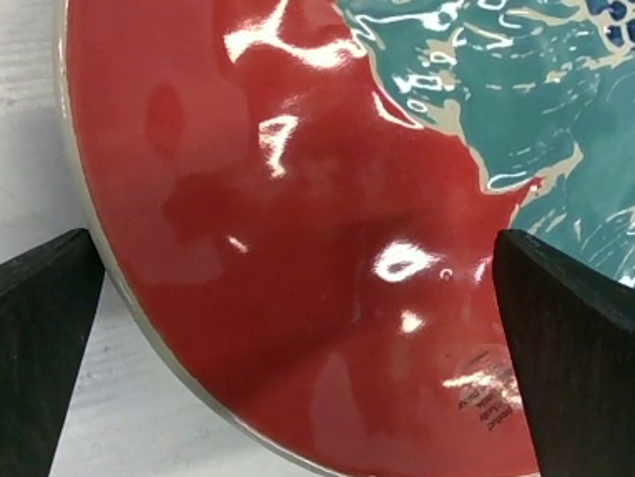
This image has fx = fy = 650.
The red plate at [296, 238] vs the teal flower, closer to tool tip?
red plate
